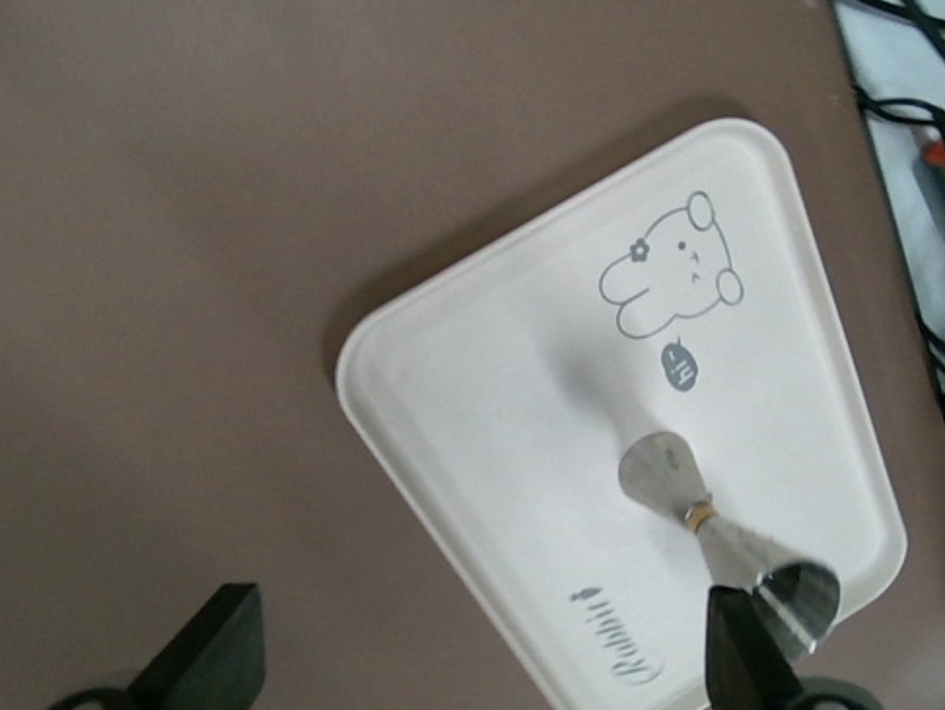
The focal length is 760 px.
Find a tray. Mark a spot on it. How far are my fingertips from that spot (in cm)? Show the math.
Where the fingertips would meet: pixel (483, 631), depth ≈ 16.4 cm
Tray: pixel (489, 399), depth ≈ 34.1 cm
Ahead = object depth - fingertip depth = 34.1 - 16.4 = 17.7 cm
Right of the fingertips ≈ -0.9 cm
Down from the fingertips ≈ -3.8 cm
Straight-line distance = √(ahead² + right² + down²) = √(17.7² + (-0.9)² + (-3.8)²) = 18.1 cm
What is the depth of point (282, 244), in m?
0.29
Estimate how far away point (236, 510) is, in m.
0.33
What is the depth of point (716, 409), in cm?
37.8
